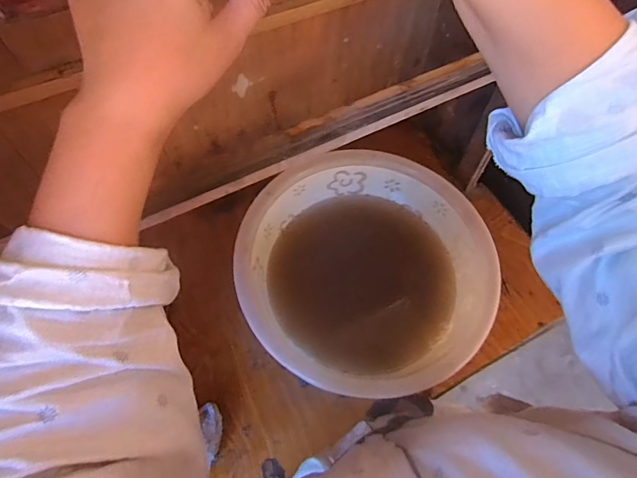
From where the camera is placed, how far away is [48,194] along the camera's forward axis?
227 mm

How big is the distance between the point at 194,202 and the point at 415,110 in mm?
288

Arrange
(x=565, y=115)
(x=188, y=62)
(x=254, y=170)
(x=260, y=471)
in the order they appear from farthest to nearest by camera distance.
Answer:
(x=260, y=471) > (x=254, y=170) > (x=188, y=62) > (x=565, y=115)

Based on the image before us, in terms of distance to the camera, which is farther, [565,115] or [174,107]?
[174,107]

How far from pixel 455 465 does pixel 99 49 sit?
303mm

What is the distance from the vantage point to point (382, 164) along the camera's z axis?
710mm

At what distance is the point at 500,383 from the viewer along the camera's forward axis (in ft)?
5.361

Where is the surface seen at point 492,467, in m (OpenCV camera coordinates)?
(0.094, 0.122, 0.240)

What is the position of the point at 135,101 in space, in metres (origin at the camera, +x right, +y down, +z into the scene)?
(-0.096, -0.073, 0.220)

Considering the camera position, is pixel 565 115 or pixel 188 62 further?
pixel 188 62

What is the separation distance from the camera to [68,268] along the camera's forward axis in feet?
0.721

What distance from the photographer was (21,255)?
0.217 m

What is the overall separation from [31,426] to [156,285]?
0.089m

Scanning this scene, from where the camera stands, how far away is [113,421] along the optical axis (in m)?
0.247

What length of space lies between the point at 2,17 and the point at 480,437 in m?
0.371

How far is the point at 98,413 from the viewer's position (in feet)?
0.788

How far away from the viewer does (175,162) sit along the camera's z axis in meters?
0.760

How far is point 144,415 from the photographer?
0.262m

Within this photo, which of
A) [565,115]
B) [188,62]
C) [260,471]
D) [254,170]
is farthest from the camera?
[260,471]

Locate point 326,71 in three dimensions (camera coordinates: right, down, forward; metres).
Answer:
(0.014, -0.307, 0.752)

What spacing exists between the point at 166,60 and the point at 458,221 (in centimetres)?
55.4

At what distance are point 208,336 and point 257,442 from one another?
0.178 meters

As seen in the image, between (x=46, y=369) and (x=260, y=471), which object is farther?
(x=260, y=471)
